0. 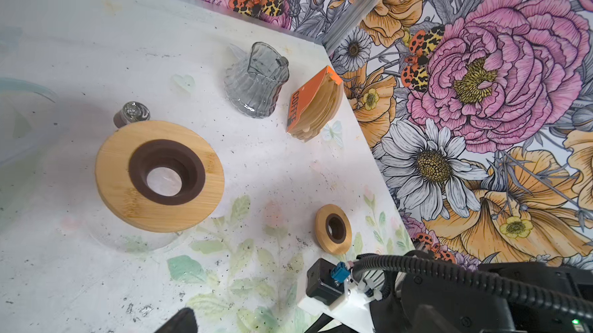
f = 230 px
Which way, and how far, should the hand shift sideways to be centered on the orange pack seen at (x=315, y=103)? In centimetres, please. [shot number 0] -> 2.4 right
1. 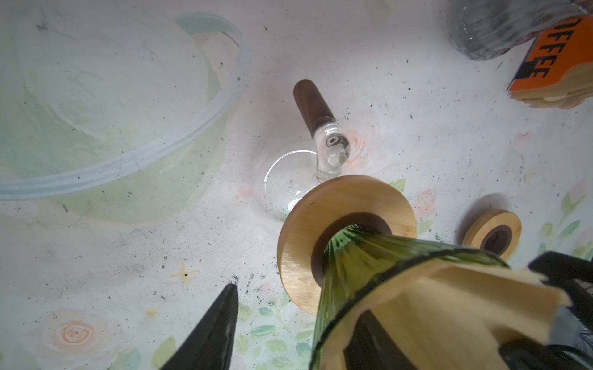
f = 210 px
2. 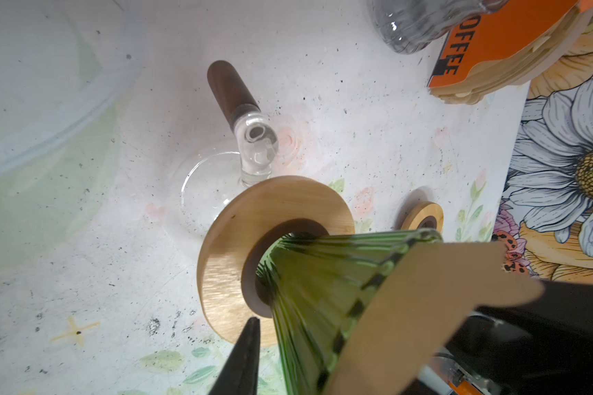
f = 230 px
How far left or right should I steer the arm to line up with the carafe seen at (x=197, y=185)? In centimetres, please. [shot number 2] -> 8.1 left
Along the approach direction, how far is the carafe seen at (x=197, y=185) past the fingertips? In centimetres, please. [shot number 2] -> 13.8
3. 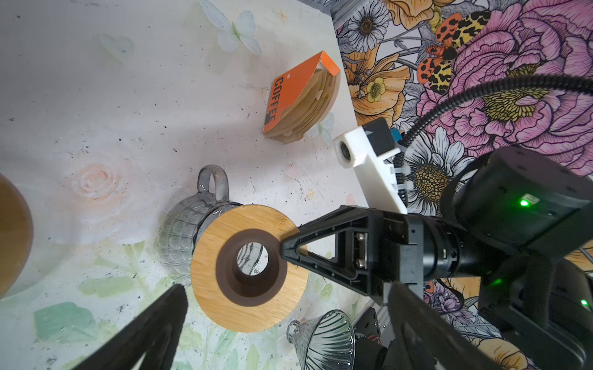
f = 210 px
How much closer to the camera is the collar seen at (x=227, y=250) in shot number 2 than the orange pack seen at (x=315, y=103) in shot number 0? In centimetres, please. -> 36.6
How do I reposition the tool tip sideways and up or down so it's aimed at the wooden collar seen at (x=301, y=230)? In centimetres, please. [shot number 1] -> 0.9 right / 0.4 up
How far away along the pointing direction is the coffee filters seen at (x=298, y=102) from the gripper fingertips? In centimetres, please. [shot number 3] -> 29.5
